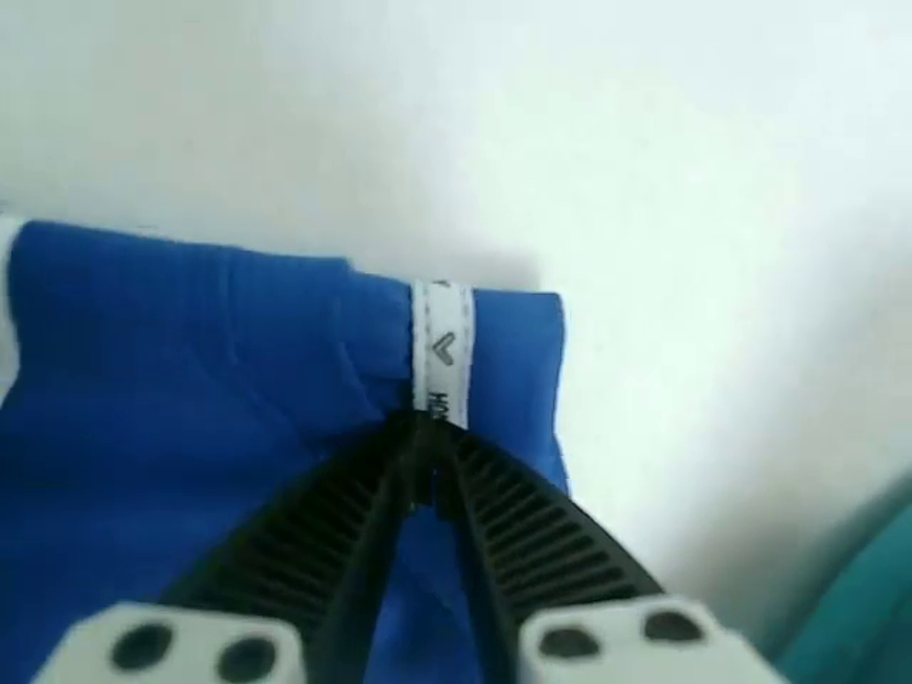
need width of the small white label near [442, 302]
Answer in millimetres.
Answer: 10 millimeters
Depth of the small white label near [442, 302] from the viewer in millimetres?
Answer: 114 millimeters
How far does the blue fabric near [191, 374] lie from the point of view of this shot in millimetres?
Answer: 114 millimeters
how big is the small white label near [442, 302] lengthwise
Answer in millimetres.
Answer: 26 millimeters
